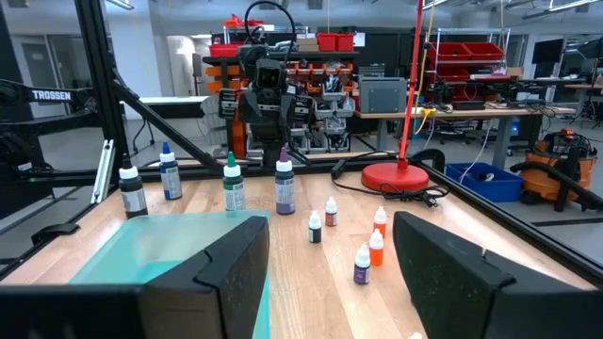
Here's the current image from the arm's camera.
How far ahead of the fingertips, along the approach axis, is the small whitish food-coloring bottle @ (332, 205)? (Unit: mm)

356

